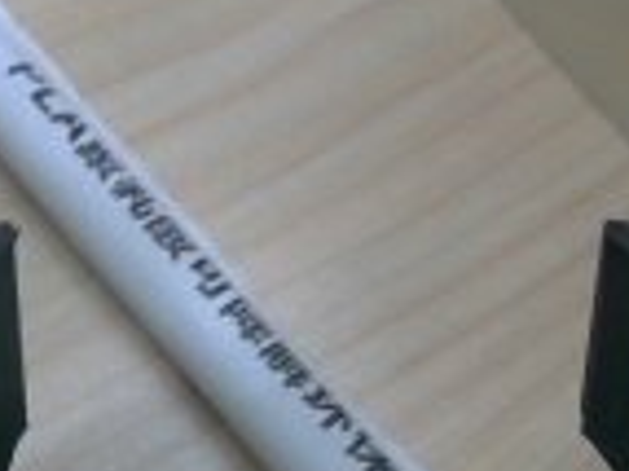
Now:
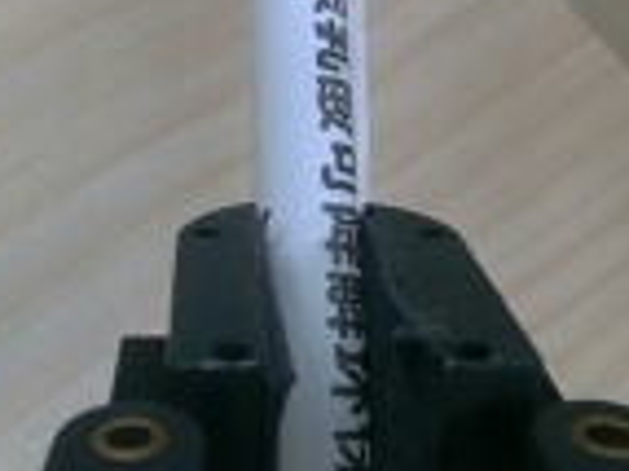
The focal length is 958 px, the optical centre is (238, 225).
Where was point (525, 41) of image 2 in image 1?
[444, 36]
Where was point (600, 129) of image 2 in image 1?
[521, 134]
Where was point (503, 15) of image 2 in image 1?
[422, 7]
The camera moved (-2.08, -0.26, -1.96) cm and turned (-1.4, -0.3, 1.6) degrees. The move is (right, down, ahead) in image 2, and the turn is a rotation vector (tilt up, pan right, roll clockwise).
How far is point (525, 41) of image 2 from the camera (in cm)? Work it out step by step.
Same point in image 1: (444, 36)
Lens distortion: small
Corrected for the turn = (444, 36) rotated by (1.4, 0.3, -1.6) degrees = (445, 6)
Disparity in x = 445 - 525 = -80 px
Pixels from centre = 445 - 238 = 207 px
Depth = (focal length * move right - pixels from centre * move ahead) / disparity = (958 * (-2.08) - 207 * (-1.96)) / (-80) = (-1992.64 - (-405.72)) / (-80) = -1586.92 / (-80) = 19.8 cm
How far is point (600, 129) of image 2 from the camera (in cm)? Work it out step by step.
Same point in image 1: (521, 134)
Lens distortion: small
Corrected for the turn = (521, 134) rotated by (1.4, 0.3, -1.6) degrees = (524, 102)
Disparity in x = 524 - 600 = -76 px
Pixels from centre = 524 - 238 = 286 px
Depth = (focal length * move right - pixels from centre * move ahead) / disparity = (958 * (-2.08) - 286 * (-1.96)) / (-76) = (-1992.64 - (-560.56)) / (-76) = -1432.08 / (-76) = 18.8 cm
